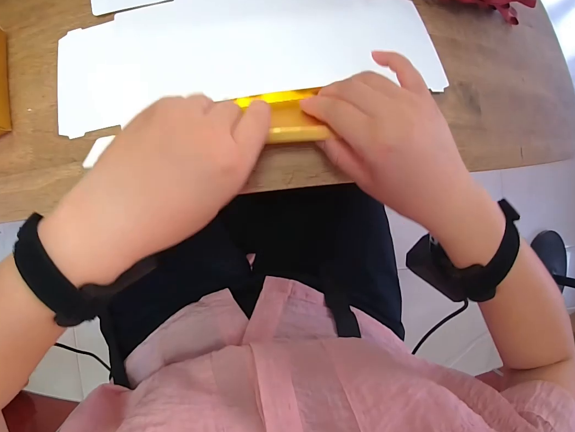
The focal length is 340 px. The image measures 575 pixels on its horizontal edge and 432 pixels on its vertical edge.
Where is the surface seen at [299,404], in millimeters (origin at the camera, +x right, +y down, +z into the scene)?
(16, 136, 222)

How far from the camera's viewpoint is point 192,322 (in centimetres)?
32.3

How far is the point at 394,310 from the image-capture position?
0.475 m

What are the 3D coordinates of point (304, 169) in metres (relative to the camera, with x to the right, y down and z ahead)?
(0.014, -0.037, 0.271)

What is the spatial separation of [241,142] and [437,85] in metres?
0.218

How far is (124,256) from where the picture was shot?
0.530 feet

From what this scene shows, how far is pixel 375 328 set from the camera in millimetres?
378

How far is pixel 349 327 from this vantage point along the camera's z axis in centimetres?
35.0

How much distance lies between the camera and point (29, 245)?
0.447ft

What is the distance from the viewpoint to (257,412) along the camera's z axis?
216mm

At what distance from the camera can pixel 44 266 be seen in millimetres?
134

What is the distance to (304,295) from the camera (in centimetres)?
37.6

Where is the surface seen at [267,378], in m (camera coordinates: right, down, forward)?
(-0.010, 0.121, 0.233)
